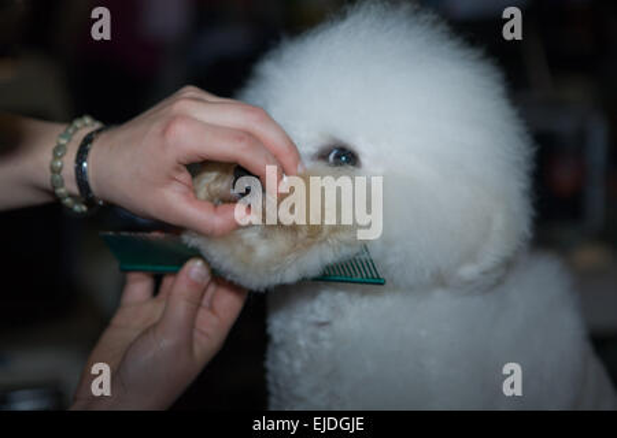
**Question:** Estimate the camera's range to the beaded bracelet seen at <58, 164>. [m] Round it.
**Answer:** 0.47 m

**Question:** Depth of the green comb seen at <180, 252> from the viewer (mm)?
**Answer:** 472 mm

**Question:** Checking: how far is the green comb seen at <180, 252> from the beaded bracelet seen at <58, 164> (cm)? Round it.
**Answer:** 10 cm

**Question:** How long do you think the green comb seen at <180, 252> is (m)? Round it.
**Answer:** 0.18 m

